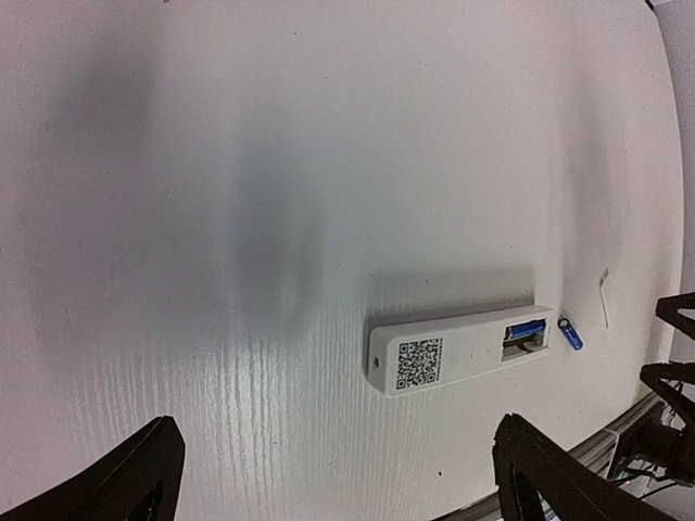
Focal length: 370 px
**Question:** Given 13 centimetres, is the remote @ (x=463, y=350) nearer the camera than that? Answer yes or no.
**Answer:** no

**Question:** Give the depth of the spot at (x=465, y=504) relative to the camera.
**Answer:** 24.7 centimetres

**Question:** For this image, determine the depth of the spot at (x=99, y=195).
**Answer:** 14.0 centimetres

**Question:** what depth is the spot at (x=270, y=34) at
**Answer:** 16.6 centimetres

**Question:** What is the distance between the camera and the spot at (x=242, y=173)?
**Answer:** 16.6 centimetres

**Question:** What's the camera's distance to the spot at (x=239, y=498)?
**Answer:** 17.2 centimetres

